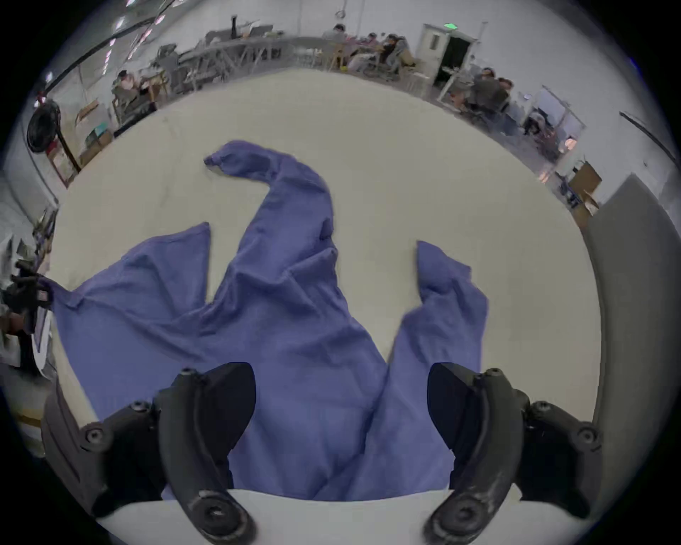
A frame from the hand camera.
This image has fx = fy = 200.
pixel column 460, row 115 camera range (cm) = 247.1
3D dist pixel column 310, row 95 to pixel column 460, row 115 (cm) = 380.2
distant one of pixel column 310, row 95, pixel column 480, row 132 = pixel column 480, row 132
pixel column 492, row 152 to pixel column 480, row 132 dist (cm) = 21.5
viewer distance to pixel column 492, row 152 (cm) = 51.1
